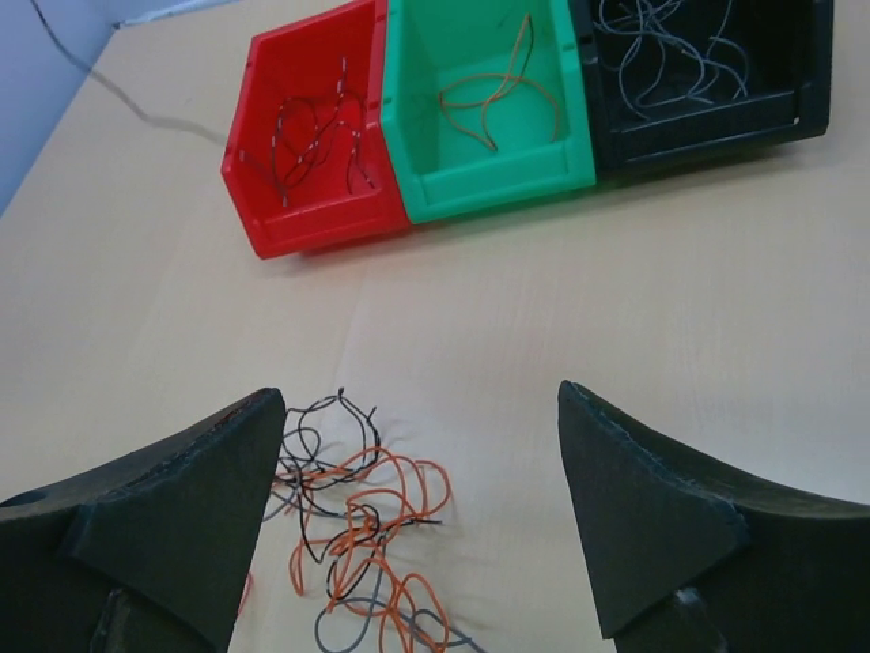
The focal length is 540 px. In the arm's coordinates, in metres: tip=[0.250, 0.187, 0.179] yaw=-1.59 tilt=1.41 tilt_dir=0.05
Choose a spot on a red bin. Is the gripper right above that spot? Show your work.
Red bin: at (306, 170)
Where the gripper would land: (539, 509)
Offset right in the image ≈ -0.160 m
Offset up in the image ≈ 0.278 m
Image right, in the arm's axes = (cos(yaw), sin(yaw)) = (cos(-1.59), sin(-1.59)) = (-0.019, -1.000)
Image up, in the arm's axes = (-sin(yaw), cos(yaw)) = (1.000, -0.019)
Move = offset right × image right + offset up × image up = -0.160 × (-0.019, -1.000) + 0.278 × (1.000, -0.019) = (0.281, 0.155) m
New position = tip + move = (0.250, 0.187) + (0.281, 0.155) = (0.531, 0.342) m
Distance to move = √(0.281² + 0.155²) = 0.321 m
Lined up (within 0.02 m)? 0.321 ≥ 0.02, so no
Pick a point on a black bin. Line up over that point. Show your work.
Black bin: at (689, 80)
Where the gripper would land: (539, 509)
Offset right in the image ≈ 0.130 m
Offset up in the image ≈ 0.256 m
Image right, in the arm's axes = (cos(yaw), sin(yaw)) = (cos(-1.59), sin(-1.59)) = (-0.019, -1.000)
Image up, in the arm's axes = (-sin(yaw), cos(yaw)) = (1.000, -0.019)
Move = offset right × image right + offset up × image up = 0.130 × (-0.019, -1.000) + 0.256 × (1.000, -0.019) = (0.254, -0.135) m
New position = tip + move = (0.250, 0.187) + (0.254, -0.135) = (0.504, 0.052) m
Distance to move = √(0.254² + (-0.135)²) = 0.288 m
Lined up before the move (within 0.02 m)? 0.288 ≥ 0.02, so no
